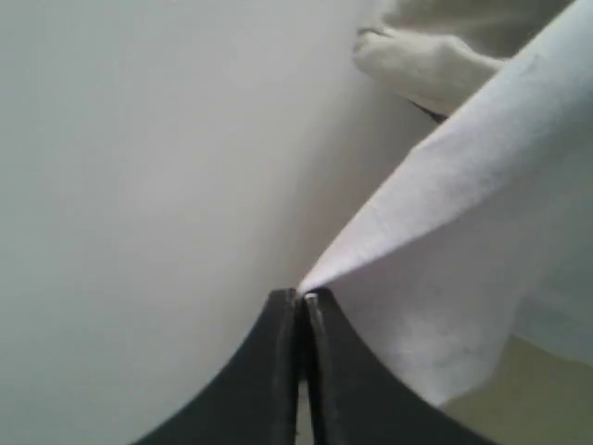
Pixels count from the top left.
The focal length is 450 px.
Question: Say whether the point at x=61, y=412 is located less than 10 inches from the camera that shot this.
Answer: No.

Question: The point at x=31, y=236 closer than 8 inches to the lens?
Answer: No.

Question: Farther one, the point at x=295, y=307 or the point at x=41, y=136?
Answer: The point at x=41, y=136.

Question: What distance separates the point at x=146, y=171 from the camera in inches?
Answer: 16.6 inches.

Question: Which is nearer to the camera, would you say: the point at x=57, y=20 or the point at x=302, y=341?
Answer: The point at x=302, y=341.

